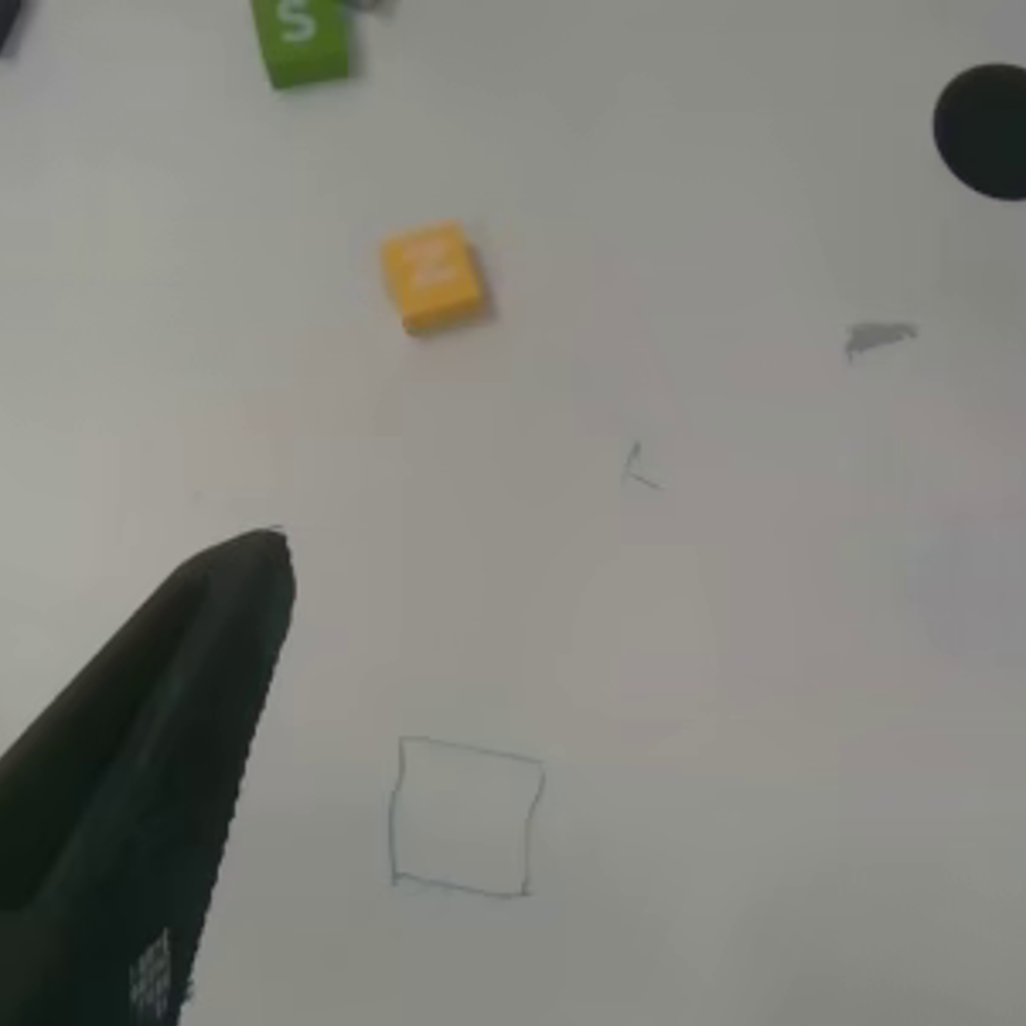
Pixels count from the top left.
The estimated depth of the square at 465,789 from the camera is 38 centimeters.
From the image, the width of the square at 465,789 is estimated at 5 centimeters.
